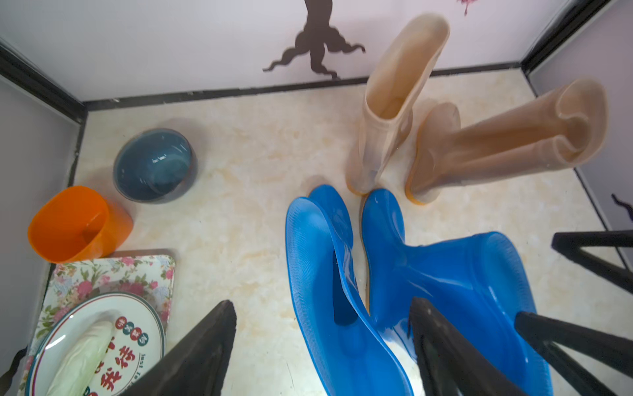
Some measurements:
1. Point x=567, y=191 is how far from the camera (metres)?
Looks like 0.501 m.
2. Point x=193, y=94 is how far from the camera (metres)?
Looks like 0.550 m.
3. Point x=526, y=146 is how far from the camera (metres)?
Looks like 0.246 m.
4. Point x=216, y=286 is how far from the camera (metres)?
Looks like 0.412 m.
